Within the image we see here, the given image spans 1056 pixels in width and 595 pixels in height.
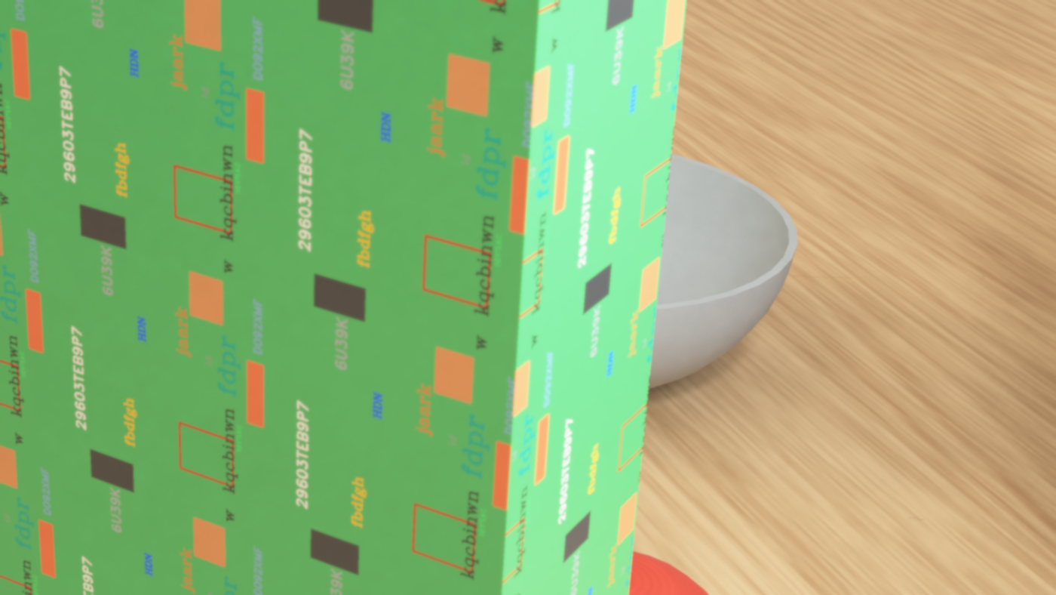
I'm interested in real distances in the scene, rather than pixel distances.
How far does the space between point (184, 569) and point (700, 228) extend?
41.1 centimetres

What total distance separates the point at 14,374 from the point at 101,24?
79 millimetres

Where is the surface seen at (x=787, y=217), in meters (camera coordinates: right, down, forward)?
(0.095, -0.029, 0.709)

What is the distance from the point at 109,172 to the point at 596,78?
0.090 meters

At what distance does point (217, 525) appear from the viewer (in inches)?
14.22

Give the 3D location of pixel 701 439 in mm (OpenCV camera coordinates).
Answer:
(60, 49, 668)

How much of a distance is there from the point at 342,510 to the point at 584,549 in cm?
4.8

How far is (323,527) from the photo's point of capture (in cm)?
34.8

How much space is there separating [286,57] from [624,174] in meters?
0.062

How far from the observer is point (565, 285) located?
32.4cm

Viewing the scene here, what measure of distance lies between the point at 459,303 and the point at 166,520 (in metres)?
0.087

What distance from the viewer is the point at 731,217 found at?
0.741m

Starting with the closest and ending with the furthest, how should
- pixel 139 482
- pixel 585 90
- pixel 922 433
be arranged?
pixel 585 90, pixel 139 482, pixel 922 433

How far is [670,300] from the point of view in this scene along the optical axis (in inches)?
29.32

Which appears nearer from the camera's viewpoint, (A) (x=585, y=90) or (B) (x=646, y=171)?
(A) (x=585, y=90)

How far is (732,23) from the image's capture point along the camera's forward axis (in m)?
1.105

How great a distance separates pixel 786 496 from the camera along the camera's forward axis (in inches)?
25.07

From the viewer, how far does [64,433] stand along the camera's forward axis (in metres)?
0.373

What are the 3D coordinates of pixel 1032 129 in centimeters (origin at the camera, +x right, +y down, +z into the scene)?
(25.2, -8.4, 97.4)

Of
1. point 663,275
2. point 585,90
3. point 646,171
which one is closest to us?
point 585,90

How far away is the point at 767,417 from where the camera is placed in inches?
26.95

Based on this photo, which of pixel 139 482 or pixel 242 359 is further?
pixel 139 482

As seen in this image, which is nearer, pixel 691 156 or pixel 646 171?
pixel 646 171
